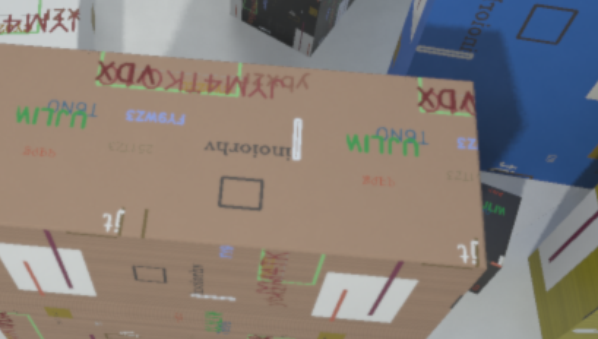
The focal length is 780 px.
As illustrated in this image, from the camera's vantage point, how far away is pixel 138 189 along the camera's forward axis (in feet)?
0.70

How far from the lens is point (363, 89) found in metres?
0.24

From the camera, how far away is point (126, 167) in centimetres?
21.6

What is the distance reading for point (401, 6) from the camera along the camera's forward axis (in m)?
0.54
